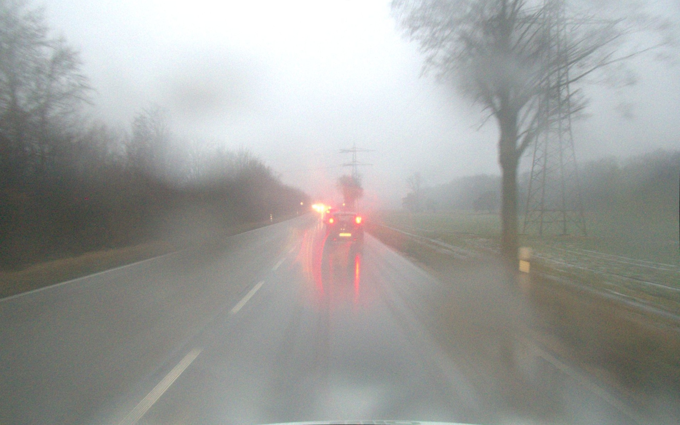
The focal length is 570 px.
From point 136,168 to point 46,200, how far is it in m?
13.9

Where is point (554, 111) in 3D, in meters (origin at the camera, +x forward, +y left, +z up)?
(17.08, -6.23, 2.77)

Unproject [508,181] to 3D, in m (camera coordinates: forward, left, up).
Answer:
(17.24, -4.91, 0.78)

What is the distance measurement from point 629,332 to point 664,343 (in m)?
0.45

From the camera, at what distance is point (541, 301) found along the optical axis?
9.63 metres

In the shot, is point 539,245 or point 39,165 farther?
point 39,165

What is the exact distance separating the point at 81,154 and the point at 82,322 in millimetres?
18429

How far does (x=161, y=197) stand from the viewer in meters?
35.4

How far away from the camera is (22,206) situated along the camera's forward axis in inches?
758

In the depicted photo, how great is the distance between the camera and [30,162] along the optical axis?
20.6 metres

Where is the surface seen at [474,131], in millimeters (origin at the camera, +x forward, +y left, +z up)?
(18884, -4238, 2442)

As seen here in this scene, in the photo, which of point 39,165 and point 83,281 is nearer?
point 83,281

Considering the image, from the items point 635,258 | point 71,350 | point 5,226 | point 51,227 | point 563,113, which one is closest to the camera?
point 71,350

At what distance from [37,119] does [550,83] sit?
58.4 ft

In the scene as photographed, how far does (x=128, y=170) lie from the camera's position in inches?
1375

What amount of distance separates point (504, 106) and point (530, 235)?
8.15 m

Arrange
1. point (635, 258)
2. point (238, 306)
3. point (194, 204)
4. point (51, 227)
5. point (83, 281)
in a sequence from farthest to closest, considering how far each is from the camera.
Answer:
1. point (194, 204)
2. point (635, 258)
3. point (51, 227)
4. point (83, 281)
5. point (238, 306)

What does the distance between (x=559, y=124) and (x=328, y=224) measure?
33.9 feet

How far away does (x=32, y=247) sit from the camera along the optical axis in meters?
19.8

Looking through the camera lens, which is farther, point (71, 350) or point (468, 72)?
point (468, 72)

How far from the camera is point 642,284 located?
23.6 meters

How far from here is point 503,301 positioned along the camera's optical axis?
32.1 feet

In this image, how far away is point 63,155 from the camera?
2340 centimetres
